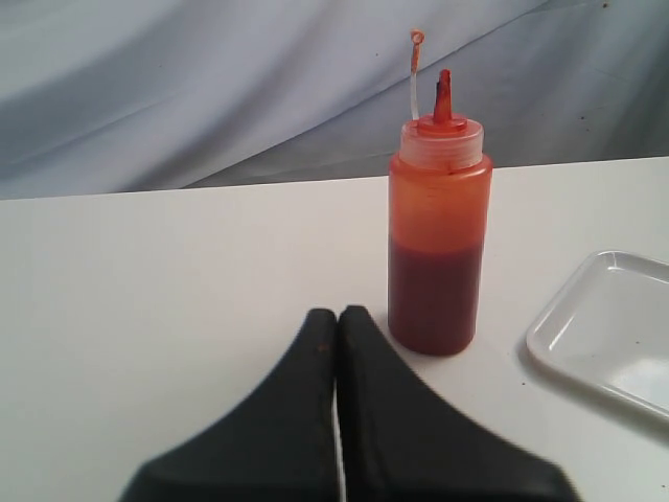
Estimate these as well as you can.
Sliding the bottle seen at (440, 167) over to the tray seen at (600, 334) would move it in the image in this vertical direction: down.
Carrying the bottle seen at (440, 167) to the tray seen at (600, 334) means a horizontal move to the right in the frame.
